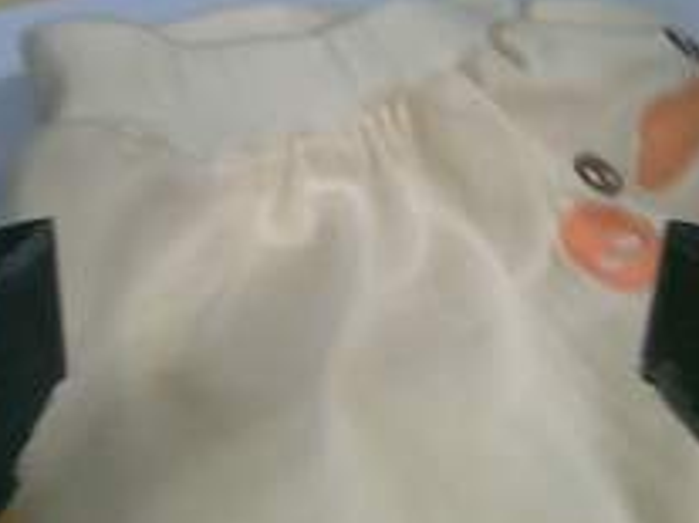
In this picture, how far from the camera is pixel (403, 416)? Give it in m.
0.181 m

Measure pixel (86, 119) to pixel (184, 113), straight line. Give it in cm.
3.0 cm

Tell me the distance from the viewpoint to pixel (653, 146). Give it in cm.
22.9 cm

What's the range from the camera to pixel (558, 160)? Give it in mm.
230 mm

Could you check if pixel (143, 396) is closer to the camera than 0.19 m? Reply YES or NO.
YES

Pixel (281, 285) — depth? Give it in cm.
17.6 cm

